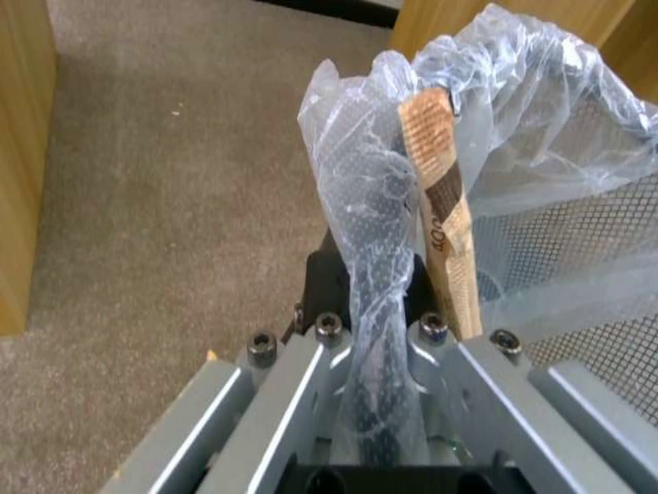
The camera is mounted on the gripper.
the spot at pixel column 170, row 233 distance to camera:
45 centimetres
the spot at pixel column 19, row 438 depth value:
30 centimetres
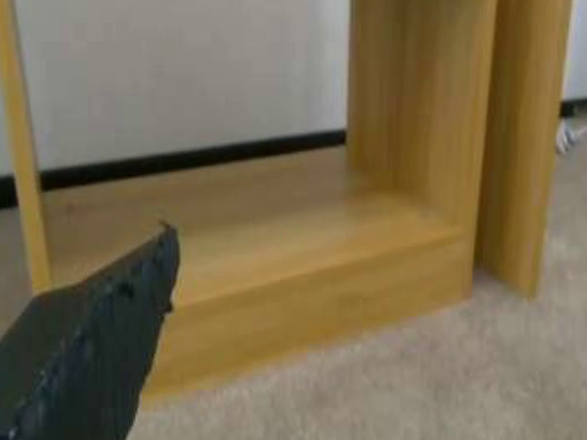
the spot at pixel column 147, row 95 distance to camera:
123 centimetres
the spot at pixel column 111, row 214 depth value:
87 centimetres
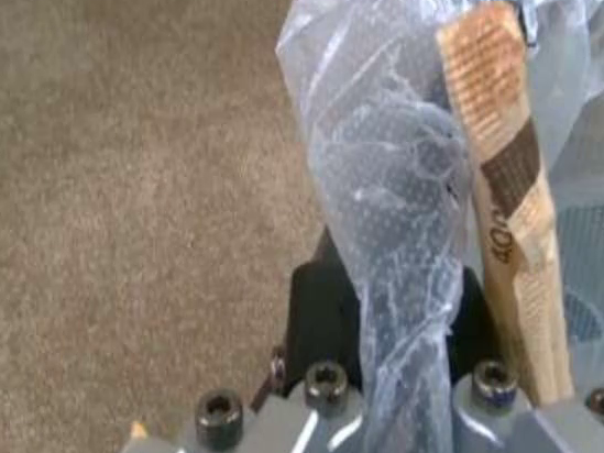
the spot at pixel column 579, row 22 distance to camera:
12 centimetres
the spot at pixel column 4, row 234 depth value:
40 centimetres
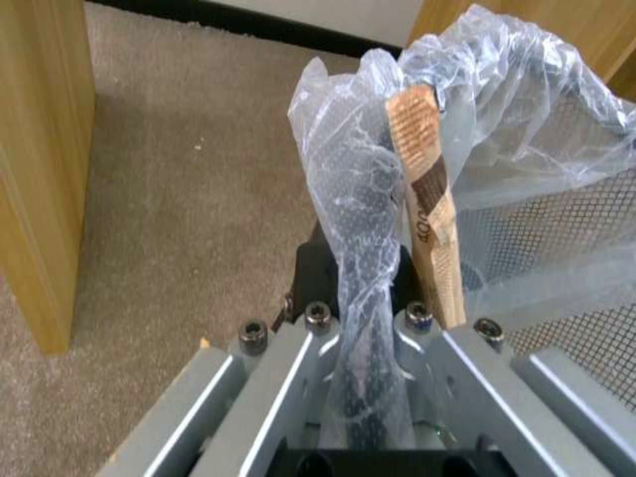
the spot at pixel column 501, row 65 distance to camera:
13 centimetres
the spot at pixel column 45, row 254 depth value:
31 centimetres
